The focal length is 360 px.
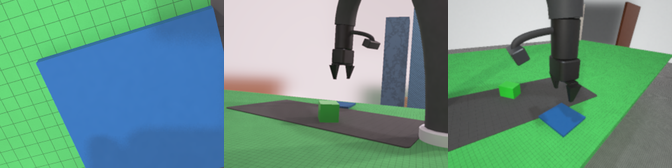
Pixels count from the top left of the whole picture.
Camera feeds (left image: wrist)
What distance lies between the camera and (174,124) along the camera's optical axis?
0.699ft

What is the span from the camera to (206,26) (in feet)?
0.611

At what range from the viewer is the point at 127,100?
20.9cm

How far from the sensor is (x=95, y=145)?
8.82 inches

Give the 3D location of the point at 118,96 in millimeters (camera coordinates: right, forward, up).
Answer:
(4, 208, -7)

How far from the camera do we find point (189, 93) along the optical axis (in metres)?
0.203

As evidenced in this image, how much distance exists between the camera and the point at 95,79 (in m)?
0.205

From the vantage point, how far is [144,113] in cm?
21.1

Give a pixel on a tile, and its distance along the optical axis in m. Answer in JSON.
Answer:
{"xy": [149, 102], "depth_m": 0.208}

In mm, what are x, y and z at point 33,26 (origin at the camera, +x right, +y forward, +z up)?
(-44, 204, 32)

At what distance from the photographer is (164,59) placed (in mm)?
196
